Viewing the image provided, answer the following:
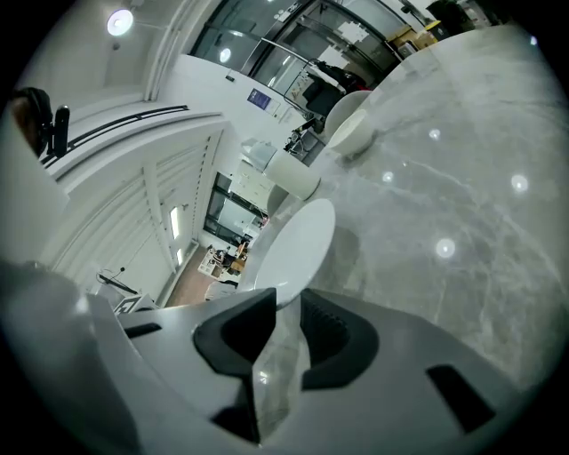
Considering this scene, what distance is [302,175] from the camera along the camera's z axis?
0.310 meters

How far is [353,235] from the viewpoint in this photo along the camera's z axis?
150 mm

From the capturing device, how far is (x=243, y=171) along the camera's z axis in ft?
9.368

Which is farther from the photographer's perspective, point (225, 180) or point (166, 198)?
point (225, 180)

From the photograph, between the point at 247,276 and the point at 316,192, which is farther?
the point at 247,276

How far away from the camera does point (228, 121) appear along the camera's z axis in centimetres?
242.6

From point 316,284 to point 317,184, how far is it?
0.242 meters

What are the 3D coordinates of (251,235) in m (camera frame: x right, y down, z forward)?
(-1.357, 0.437, 4.599)

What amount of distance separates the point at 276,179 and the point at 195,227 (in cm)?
546.8

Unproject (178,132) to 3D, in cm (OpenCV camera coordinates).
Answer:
(-162.7, -132.6, 139.1)

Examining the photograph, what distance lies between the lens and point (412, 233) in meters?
0.088

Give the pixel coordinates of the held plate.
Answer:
(299, 244)

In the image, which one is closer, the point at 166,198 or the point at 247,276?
the point at 247,276

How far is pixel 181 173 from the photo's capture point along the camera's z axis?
2425 mm

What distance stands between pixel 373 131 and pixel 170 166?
10.254ft

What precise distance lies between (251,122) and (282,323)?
3355 mm

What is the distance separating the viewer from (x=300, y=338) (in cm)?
12.9

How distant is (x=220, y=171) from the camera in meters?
3.269
